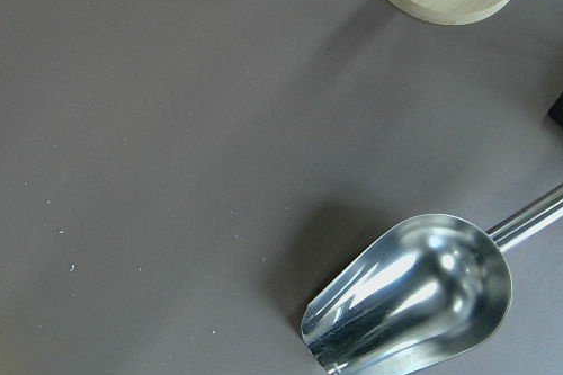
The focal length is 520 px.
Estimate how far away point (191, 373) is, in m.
0.372
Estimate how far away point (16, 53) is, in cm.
41.0
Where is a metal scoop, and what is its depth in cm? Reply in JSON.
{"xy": [423, 295], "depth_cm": 37.9}
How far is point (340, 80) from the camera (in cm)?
42.7
